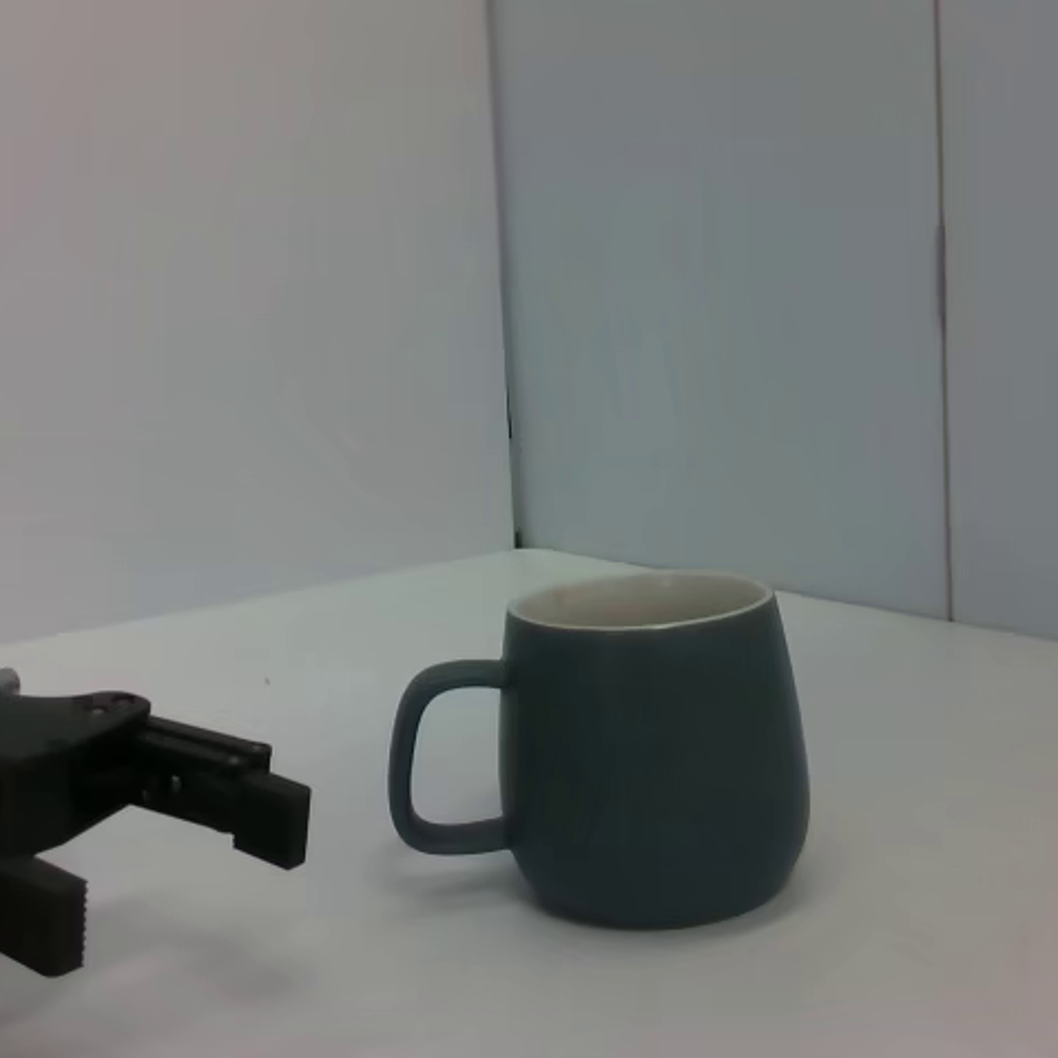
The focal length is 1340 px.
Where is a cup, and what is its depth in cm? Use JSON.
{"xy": [654, 769], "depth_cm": 37.3}
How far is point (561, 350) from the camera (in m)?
0.934
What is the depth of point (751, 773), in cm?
38.0
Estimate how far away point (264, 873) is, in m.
0.437
